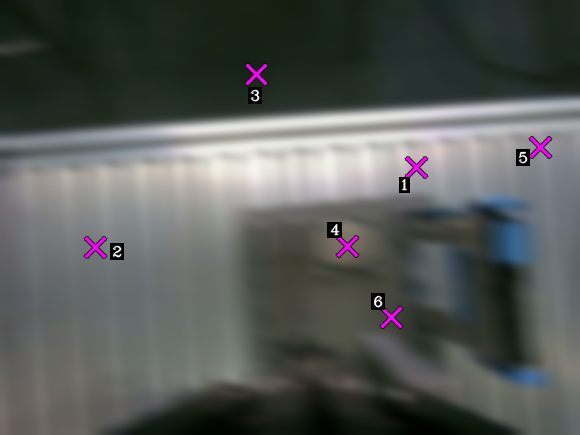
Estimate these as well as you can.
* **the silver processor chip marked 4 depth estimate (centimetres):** 35.9
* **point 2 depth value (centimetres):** 37.2
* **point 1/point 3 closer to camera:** point 1
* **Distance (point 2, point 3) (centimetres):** 102.4
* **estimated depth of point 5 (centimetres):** 39.2
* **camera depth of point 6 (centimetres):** 37.2
